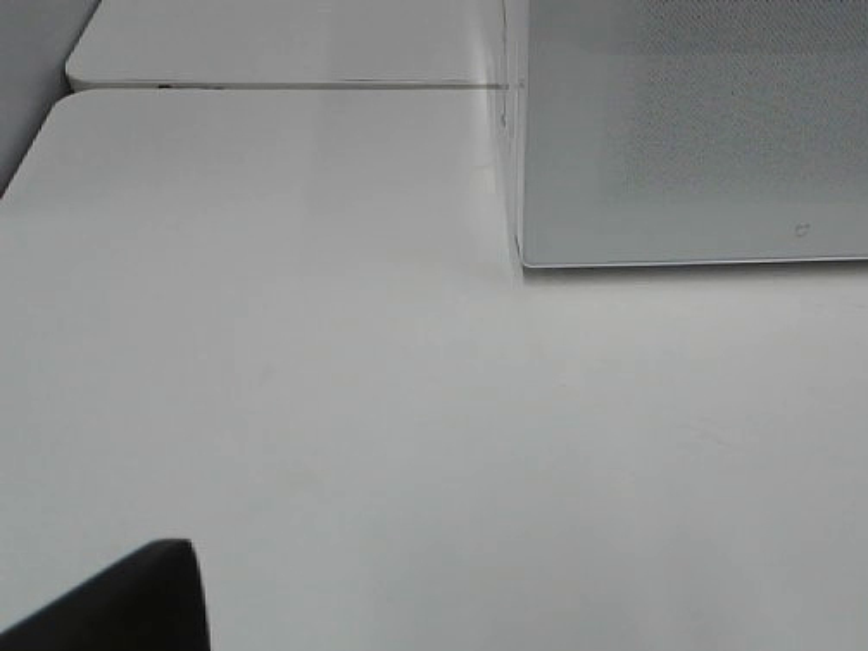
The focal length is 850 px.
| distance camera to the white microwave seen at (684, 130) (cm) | 44.7 |
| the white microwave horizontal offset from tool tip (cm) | right: 7.6 |
